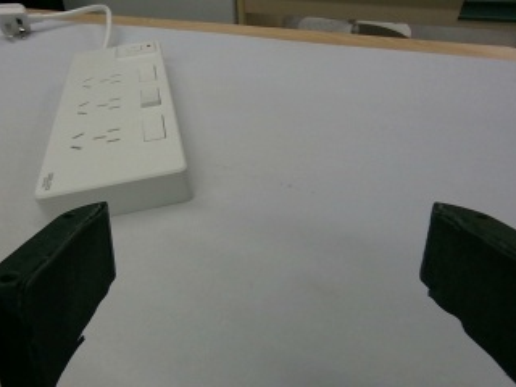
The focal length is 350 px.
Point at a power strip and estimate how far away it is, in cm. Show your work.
Position in the image: (115, 157)
Edge pixels: (49, 142), (176, 119)
Apparent size = √((176 - 49)² + (142 - 119)²) = 129 px
Physical size ≈ 8.3 cm
Distance from the camera = focal length · physical size / apparent size = 350 · 8.3 / 129 = 22.5 cm
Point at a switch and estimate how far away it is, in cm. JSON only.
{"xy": [153, 120], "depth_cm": 23.8}
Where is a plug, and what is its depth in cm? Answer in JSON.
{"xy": [13, 28], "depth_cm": 45.4}
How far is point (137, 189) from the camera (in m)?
0.199
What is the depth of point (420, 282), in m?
0.163
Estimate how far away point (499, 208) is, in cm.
19.3
